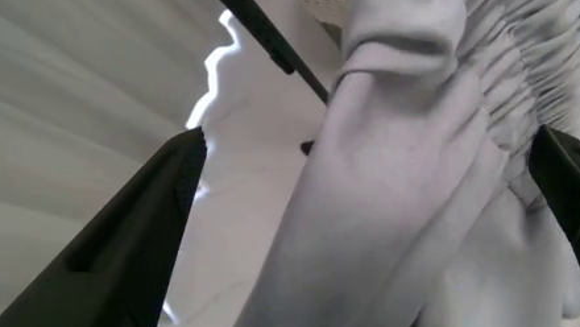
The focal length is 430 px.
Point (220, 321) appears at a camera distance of 129.3 cm.
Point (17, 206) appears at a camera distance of 104.5 cm.
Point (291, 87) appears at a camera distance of 147.7 cm.
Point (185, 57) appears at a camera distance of 153.4 cm.
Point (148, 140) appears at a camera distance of 136.2 cm.
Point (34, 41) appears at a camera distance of 107.2 cm.
